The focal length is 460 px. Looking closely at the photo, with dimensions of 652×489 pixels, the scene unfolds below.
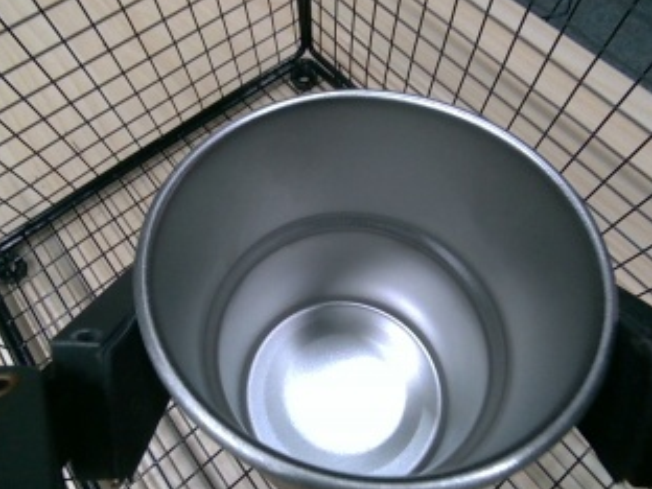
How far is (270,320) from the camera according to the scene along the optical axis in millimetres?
116

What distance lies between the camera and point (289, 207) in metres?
0.10

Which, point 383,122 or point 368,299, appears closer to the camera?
point 383,122

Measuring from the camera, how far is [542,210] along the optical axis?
0.09m

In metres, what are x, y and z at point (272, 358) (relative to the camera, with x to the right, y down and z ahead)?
(-0.013, 0.029, 0.114)

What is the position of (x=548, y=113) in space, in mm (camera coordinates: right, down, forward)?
(116, -68, 240)

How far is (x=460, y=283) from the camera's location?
108 mm

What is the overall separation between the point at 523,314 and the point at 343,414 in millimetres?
46

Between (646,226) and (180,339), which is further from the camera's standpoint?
(646,226)

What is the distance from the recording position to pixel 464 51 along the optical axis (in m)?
0.26

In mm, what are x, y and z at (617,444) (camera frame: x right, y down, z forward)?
(41, 28, 65)

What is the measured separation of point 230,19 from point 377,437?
0.26 meters

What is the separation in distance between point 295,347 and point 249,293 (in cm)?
2.1

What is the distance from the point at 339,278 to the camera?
0.12 m

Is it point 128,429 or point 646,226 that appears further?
point 646,226

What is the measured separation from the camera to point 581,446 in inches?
7.13

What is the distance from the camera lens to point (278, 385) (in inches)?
4.30

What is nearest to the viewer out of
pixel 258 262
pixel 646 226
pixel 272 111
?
pixel 272 111

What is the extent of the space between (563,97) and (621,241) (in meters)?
0.08

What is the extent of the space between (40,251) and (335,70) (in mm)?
180

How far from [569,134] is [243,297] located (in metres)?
0.21

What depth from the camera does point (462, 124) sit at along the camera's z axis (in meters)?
0.09

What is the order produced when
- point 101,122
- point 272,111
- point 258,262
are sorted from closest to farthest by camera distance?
point 272,111
point 258,262
point 101,122
